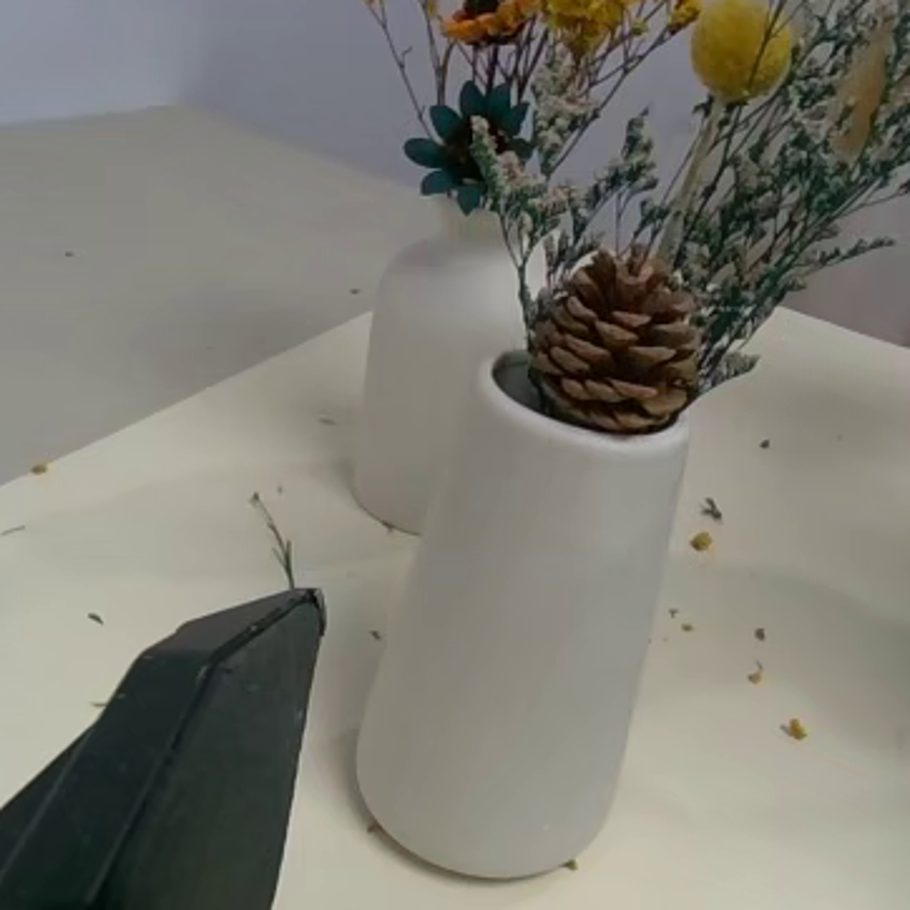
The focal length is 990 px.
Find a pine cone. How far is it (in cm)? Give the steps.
Position in the image: (617, 338)
Edge pixels: (614, 255), (614, 433)
Apparent size = 433 − 255 = 178 px
Actual size ≈ 3.9 cm
Depth = focal length × actual size / apparent size = 990 × 3.9 / 178 = 21.7 cm
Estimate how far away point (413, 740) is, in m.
0.264
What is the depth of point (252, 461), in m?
0.442
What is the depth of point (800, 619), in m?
0.429
